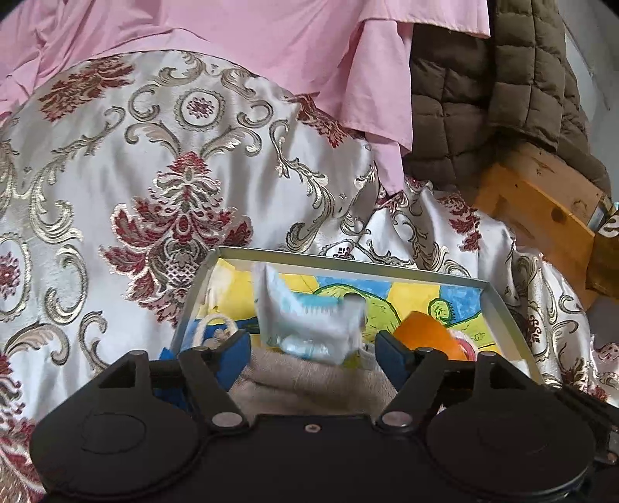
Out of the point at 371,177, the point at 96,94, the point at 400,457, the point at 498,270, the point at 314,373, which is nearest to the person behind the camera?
the point at 400,457

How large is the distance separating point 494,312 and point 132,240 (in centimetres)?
42.9

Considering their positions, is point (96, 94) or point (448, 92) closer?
point (96, 94)

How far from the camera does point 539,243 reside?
376 mm

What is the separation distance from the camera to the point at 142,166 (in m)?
0.255

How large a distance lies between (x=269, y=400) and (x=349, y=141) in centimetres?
37.8

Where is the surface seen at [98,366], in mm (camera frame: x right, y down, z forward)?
(-184, 85, 187)

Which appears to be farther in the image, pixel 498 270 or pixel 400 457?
pixel 498 270

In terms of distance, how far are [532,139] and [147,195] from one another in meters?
0.561

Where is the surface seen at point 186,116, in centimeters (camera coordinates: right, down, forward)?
(-15.1, -18.0, 28.9)

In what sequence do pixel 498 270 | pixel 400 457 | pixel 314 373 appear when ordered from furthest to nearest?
pixel 498 270 → pixel 314 373 → pixel 400 457

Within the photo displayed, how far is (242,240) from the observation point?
0.309 meters

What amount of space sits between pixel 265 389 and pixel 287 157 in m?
0.260

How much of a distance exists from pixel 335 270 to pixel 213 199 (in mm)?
156

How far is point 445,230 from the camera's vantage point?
1.266 feet

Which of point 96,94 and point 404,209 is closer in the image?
point 96,94

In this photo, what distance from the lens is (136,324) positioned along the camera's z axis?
23.2 centimetres

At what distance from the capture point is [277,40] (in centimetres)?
53.7

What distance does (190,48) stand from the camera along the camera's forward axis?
33.5cm

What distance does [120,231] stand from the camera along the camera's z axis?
0.243 meters

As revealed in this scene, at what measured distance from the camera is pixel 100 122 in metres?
0.232

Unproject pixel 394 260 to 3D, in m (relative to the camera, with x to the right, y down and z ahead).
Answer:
(0.104, -0.009, 0.361)

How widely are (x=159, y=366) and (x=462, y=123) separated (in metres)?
0.555
